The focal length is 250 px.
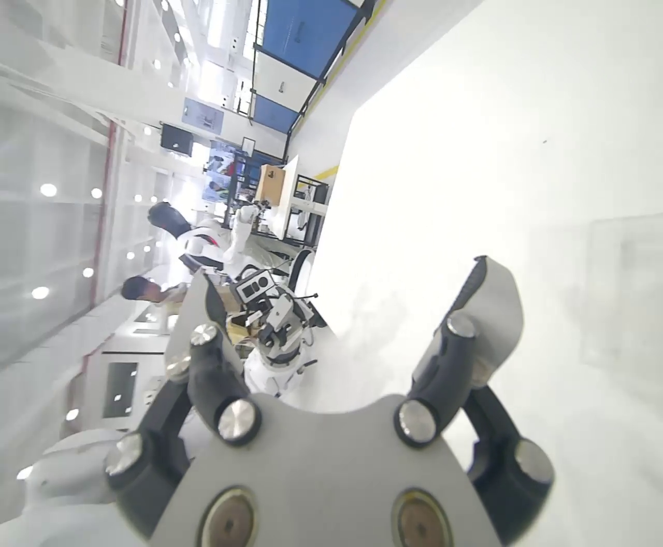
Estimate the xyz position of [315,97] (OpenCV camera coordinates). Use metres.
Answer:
(-0.305, -2.519, 3.558)

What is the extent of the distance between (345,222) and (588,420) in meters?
0.50

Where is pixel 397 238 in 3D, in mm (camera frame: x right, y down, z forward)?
(105, -41, 397)

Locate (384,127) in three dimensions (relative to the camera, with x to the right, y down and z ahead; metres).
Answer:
(0.105, -0.288, 0.498)

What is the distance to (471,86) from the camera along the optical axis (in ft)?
1.03

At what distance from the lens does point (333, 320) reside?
55.4 centimetres

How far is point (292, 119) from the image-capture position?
430.5cm

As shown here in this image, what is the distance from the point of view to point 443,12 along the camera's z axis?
1300 mm

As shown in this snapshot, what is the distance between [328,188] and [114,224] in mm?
4170

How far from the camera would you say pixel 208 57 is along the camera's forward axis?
417.5cm

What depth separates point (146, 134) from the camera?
4200 millimetres

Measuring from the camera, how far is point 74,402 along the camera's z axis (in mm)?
3890

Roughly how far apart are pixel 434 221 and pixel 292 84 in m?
4.15

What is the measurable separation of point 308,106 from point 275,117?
0.85m

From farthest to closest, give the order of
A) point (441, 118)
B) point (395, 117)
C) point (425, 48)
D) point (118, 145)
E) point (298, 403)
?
1. point (118, 145)
2. point (298, 403)
3. point (425, 48)
4. point (395, 117)
5. point (441, 118)

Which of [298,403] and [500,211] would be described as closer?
[500,211]

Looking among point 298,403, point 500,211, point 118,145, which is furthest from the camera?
point 118,145

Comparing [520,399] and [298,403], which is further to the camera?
[298,403]

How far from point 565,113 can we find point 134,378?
6.02 meters

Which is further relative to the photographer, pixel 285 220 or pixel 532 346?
pixel 285 220

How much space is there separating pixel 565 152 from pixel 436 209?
0.14 m

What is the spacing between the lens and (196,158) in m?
4.55

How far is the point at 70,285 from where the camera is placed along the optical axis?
3629 mm
